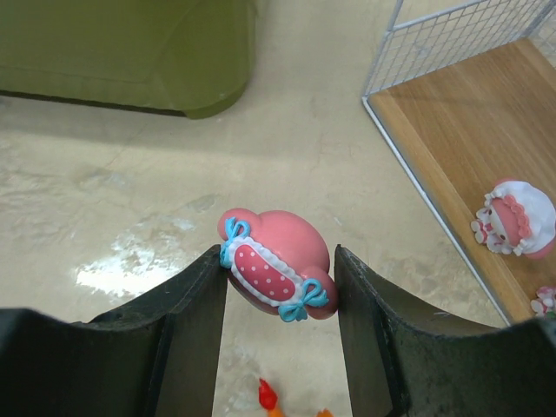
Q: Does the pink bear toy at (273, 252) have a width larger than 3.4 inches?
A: no
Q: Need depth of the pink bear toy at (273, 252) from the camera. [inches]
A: 4.7 inches
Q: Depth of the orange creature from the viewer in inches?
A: 9.1 inches
